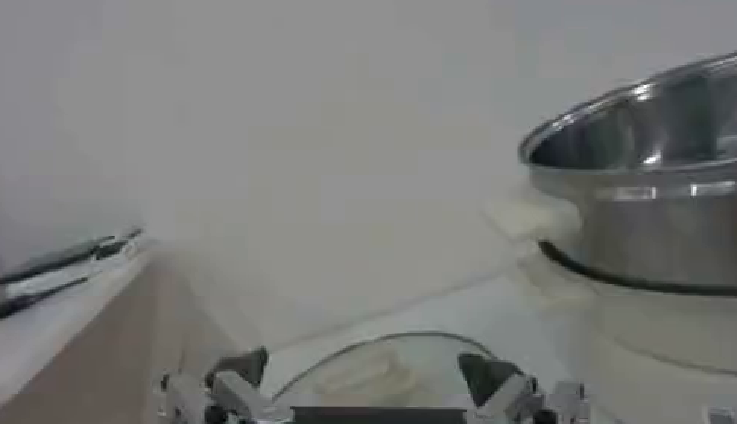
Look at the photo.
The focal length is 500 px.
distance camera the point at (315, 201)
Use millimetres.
667 mm
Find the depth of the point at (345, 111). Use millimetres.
638 mm
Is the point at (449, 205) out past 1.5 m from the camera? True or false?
false
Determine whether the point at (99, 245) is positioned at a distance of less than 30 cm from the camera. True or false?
false
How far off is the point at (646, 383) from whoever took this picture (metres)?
0.33 m
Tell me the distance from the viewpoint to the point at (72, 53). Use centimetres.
61 cm
